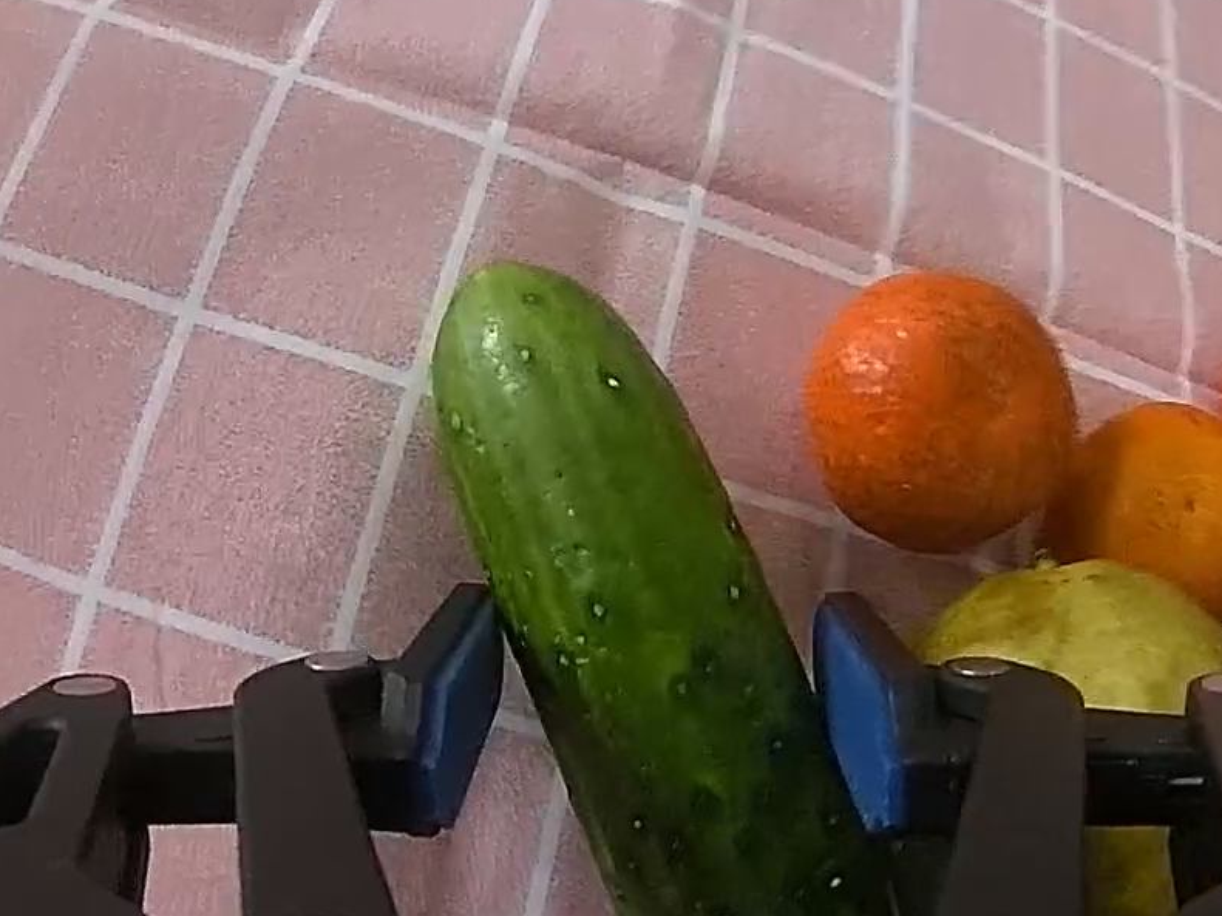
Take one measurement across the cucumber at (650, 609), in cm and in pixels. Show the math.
Real size ~ 3.4 cm
Edges: (518, 661), (763, 566)
Size in the image = sqrt((763 - 518)**2 + (661 - 566)**2) = 263 px
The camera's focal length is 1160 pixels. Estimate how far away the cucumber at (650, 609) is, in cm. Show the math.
Distance = focal length * real size / size in the image = 1160 * 3.4 / 263 = 15.0 cm
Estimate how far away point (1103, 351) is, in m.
0.23
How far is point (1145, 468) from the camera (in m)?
0.19
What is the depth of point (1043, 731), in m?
0.09
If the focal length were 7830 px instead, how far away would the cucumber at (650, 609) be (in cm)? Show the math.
Distance = focal length * real size / size in the image = 7830 * 3.4 / 263 = 101.2 cm
